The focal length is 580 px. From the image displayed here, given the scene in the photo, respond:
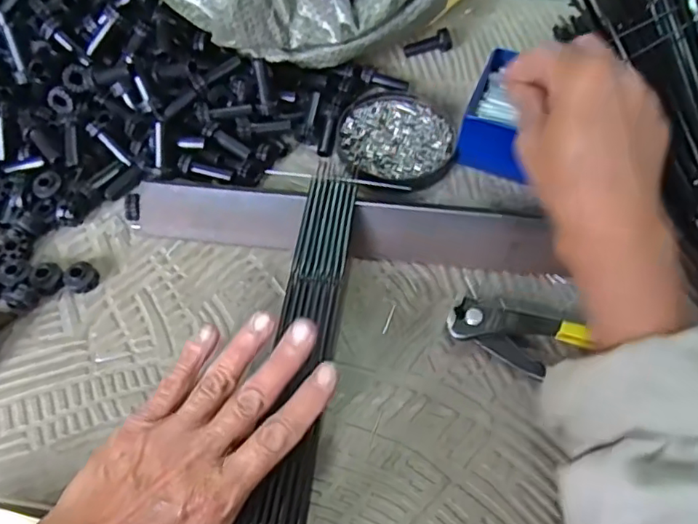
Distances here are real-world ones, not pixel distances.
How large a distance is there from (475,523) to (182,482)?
144mm

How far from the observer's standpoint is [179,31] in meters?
0.404

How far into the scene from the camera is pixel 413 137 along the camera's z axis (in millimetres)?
419

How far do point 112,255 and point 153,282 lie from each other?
3.6cm

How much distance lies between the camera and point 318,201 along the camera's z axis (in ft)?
1.177

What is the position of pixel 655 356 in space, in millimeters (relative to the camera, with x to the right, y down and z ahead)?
(129, 40, 242)

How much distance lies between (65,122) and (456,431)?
320mm

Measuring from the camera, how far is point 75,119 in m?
0.393

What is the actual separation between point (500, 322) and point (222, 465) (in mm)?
170

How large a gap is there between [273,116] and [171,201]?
98 mm

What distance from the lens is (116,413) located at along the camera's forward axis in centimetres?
31.8

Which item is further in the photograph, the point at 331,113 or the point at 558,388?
the point at 331,113

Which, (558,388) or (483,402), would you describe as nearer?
(558,388)

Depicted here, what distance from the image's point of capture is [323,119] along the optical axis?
16.58 inches

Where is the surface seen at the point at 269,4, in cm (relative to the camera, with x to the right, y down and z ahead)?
(-5.4, -17.6, 39.3)

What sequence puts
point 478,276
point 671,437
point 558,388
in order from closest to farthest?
point 671,437 → point 558,388 → point 478,276

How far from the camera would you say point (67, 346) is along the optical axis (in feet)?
1.116

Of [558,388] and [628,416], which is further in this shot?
[558,388]

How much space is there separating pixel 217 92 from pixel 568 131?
247mm

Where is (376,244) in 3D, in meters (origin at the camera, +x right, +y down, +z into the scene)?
(0.018, -0.011, 0.370)

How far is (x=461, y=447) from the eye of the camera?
0.307m

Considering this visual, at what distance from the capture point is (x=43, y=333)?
34.5 cm

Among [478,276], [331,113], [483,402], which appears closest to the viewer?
[483,402]
